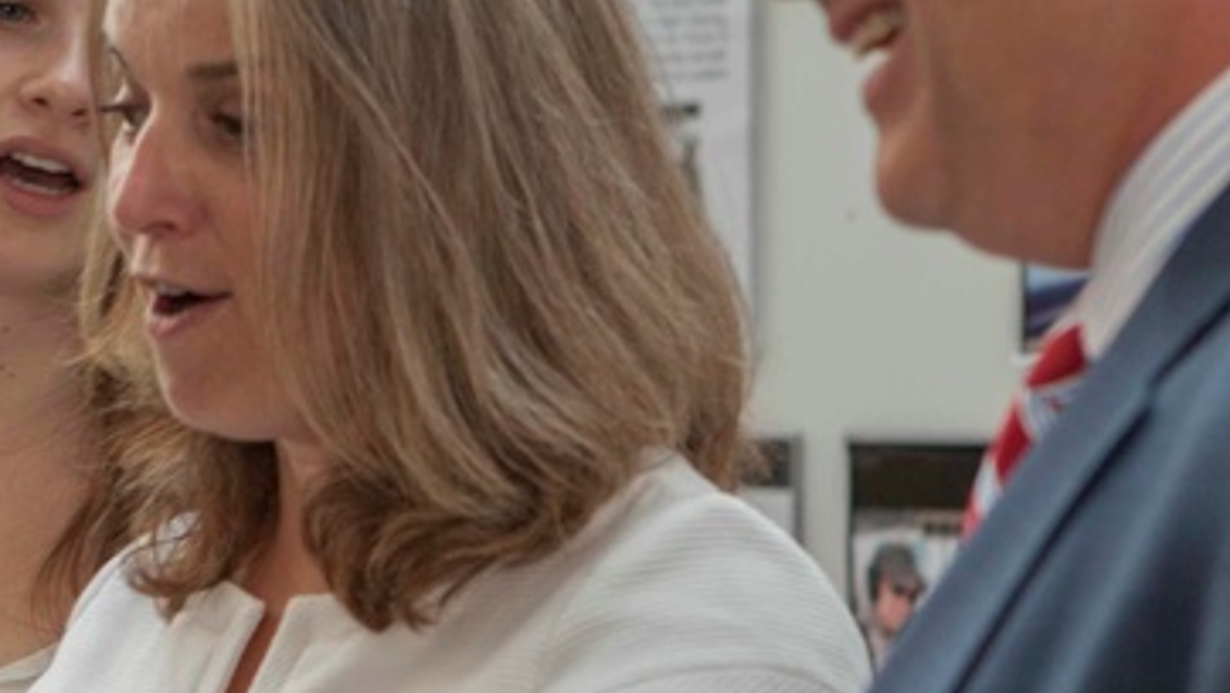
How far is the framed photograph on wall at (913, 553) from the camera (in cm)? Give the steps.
Edge pixels: (882, 439), (879, 665)
Physical span ≈ 22.0 cm
Apparent span = √((882 - 879)² + (665 - 439)²) = 226 px
Focal length ≈ 3680 px
Depth = focal length × physical span / apparent span = 3680 × 22.0 / 226 = 358.2 cm
